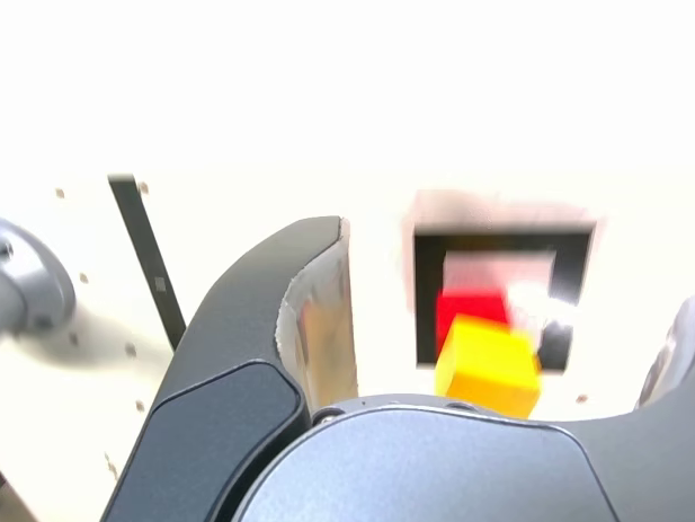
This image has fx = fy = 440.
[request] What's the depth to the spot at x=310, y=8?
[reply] 21.1 centimeters
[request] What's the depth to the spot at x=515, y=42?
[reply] 20.3 centimeters
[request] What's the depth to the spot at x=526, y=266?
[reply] 25.6 centimeters
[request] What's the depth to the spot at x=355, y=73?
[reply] 22.2 centimeters
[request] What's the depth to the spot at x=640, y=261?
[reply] 24.3 centimeters
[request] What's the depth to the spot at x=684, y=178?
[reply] 21.8 centimeters
